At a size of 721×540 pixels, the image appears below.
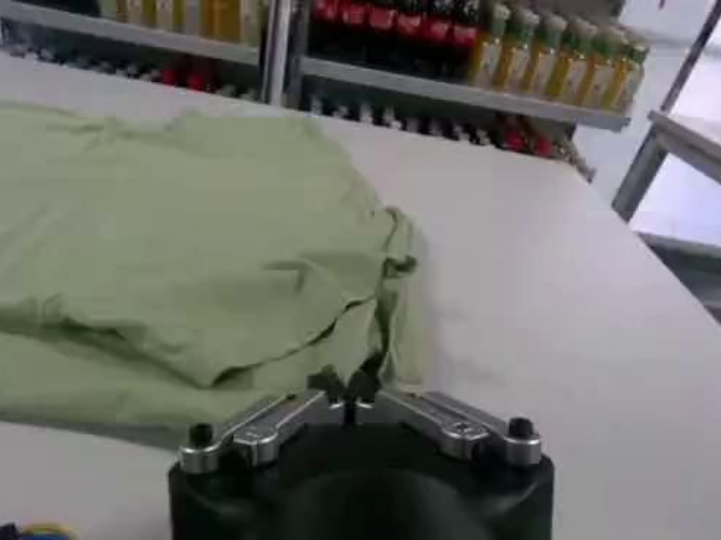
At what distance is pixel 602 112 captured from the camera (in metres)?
1.326

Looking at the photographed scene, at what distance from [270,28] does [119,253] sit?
1007mm

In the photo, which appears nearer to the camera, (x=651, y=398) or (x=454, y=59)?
(x=651, y=398)

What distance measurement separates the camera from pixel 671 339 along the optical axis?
36.6cm

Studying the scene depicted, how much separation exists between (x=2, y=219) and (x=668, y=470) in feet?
1.404

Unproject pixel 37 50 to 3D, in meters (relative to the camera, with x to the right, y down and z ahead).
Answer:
(-0.924, -0.627, 1.339)

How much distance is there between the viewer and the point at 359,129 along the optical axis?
635 mm

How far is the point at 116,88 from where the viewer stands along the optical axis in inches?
23.33

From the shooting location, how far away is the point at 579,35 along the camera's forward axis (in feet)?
4.110

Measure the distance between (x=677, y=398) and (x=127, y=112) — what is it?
1.872 ft

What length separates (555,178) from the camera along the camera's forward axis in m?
0.623

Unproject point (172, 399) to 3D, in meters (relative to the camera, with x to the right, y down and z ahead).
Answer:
(-0.087, 0.060, 0.219)

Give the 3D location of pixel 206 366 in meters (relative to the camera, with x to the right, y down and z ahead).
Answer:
(-0.076, 0.047, 0.234)

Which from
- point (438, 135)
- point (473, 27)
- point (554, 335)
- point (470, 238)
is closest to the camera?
point (554, 335)

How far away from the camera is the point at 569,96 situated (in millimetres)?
1325

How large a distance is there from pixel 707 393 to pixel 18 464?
0.383 meters

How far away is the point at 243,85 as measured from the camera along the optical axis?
1473mm

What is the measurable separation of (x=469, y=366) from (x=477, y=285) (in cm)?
9.6

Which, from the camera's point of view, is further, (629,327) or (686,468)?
(629,327)

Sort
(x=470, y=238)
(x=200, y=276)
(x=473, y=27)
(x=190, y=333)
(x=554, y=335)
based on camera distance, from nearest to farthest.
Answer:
(x=190, y=333) → (x=200, y=276) → (x=554, y=335) → (x=470, y=238) → (x=473, y=27)

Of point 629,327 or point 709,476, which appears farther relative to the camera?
point 629,327

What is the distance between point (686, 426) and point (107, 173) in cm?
44.4

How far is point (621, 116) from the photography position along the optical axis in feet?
4.367
